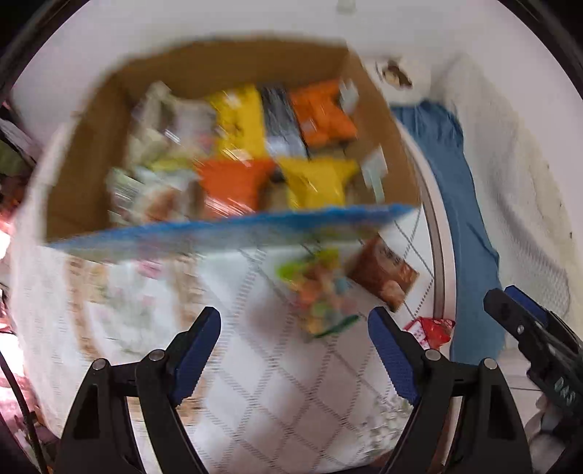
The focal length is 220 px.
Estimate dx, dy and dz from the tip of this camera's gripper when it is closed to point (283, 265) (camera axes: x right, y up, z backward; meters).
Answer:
(-0.012, 0.012, -0.119)

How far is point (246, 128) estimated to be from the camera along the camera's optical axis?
0.24m

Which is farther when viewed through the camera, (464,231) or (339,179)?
(464,231)

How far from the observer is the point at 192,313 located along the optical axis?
0.722 ft

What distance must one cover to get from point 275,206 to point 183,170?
0.12m

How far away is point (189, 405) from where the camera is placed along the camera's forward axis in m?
0.19

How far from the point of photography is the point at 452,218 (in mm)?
738

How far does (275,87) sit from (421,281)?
1.117 ft

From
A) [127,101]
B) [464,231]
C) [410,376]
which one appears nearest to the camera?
[410,376]

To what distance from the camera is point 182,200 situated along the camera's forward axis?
217mm

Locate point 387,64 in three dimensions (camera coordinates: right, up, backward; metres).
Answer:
(0.499, 0.967, -0.823)

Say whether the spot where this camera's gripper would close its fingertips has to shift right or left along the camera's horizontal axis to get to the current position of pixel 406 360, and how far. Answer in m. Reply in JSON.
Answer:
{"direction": "right", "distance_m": 0.042}

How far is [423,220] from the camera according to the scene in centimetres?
29.5

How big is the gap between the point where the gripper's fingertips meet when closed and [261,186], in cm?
14.1

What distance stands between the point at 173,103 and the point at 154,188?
0.13 m

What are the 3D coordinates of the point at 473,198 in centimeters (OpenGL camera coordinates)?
(85.3, 22.7, -80.0)

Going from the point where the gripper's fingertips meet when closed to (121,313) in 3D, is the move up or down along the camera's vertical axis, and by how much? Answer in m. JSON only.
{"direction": "down", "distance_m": 0.045}

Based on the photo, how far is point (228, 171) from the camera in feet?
0.73

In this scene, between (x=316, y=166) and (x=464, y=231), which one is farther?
(x=464, y=231)

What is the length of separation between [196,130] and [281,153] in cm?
11.7

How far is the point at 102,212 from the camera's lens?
197mm

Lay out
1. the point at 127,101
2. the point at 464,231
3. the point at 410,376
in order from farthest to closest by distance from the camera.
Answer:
the point at 464,231, the point at 127,101, the point at 410,376

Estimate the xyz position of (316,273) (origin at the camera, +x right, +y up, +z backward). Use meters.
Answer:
(0.026, -0.031, -0.253)

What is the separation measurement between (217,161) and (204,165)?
1.6 cm

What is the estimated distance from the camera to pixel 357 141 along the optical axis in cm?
24.8

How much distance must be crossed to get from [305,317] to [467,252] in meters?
0.82

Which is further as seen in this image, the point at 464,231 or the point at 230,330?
the point at 464,231
